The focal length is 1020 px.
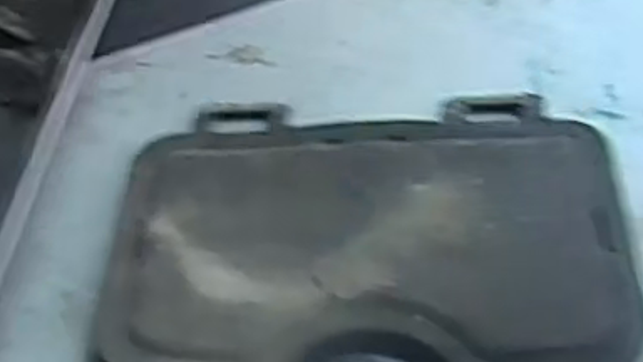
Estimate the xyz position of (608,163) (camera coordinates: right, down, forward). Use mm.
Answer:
(87, -5, 309)

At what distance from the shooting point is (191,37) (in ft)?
1.23

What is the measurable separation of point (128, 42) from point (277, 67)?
0.188 ft

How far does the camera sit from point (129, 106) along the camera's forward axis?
34.7 centimetres

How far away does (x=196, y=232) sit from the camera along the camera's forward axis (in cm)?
29.7

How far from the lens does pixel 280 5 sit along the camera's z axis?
0.39 metres

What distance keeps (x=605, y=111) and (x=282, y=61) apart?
11.2 cm

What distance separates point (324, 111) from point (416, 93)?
0.03 m

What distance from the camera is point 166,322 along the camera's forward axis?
0.27m

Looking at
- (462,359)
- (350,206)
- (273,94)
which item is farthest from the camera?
(273,94)

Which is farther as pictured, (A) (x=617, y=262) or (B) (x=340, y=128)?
(B) (x=340, y=128)

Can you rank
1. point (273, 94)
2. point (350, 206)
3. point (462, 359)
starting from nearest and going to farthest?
1. point (462, 359)
2. point (350, 206)
3. point (273, 94)

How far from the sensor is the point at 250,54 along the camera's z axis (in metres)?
0.37

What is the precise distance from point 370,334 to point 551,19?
15.8 centimetres

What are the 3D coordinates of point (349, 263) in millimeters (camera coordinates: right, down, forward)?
(8, 23, 288)

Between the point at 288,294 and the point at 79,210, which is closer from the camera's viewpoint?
the point at 288,294

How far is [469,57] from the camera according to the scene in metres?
0.36

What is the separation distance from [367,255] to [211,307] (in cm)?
4.7

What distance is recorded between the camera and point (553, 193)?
0.982 feet

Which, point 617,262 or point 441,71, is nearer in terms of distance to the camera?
point 617,262

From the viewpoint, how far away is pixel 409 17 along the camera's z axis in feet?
1.23

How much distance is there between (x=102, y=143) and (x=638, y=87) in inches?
7.09

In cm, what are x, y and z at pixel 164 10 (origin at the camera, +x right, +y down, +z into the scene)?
(-6.0, -6.5, 38.9)
